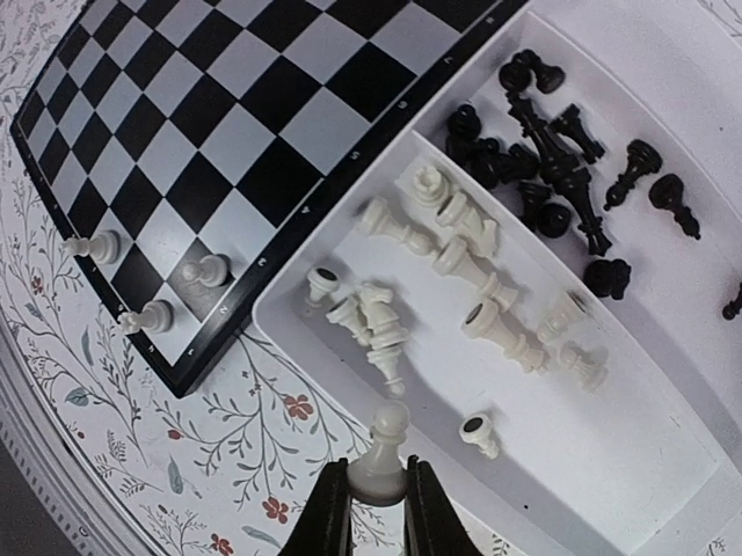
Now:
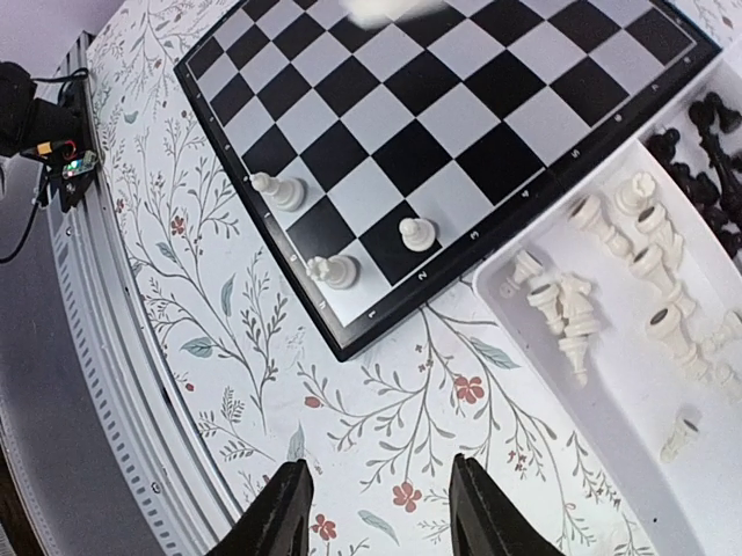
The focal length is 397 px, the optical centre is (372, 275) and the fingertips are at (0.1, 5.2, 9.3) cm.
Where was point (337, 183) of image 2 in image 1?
[142, 230]
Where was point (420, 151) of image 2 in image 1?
[205, 184]
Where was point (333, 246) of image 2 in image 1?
[148, 291]
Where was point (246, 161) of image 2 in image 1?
[71, 218]
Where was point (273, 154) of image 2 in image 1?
[89, 209]
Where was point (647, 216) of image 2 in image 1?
[445, 206]
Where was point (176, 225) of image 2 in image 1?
[36, 284]
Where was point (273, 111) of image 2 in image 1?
[85, 165]
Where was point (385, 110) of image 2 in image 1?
[172, 147]
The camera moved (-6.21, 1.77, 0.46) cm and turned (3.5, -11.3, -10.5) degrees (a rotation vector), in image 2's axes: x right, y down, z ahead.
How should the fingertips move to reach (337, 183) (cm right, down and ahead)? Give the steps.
Same point in image 1: (142, 230)
Lens distortion: too large to triangulate
Estimated depth ≈ 20.8 cm
Right of the camera = (x − centre x) × depth ÷ focal length = (337 − 372) × 20.8 ÷ 397 = -1.8 cm
Down from the camera = (y − centre y) × depth ÷ focal length = (183 − 275) × 20.8 ÷ 397 = -4.8 cm
Offset = (right, down, depth) − fingertips = (-1.8, -4.8, 20.8) − (0.1, 5.2, 9.3) = (-1.9, -10.0, 11.5) cm
Would the fingertips close on that exact spot? no
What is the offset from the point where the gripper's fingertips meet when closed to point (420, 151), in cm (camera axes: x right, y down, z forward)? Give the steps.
Same point in image 1: (205, 184)
Lens distortion: too large to triangulate
Estimated depth ≈ 19.3 cm
Right of the camera ≈ 2.4 cm
Down from the camera ≈ -6.3 cm
Offset = (right, down, depth) − fingertips = (2.4, -6.3, 19.3) − (0.1, 5.2, 9.3) = (2.3, -11.5, 10.0) cm
Would the fingertips close on that exact spot? no
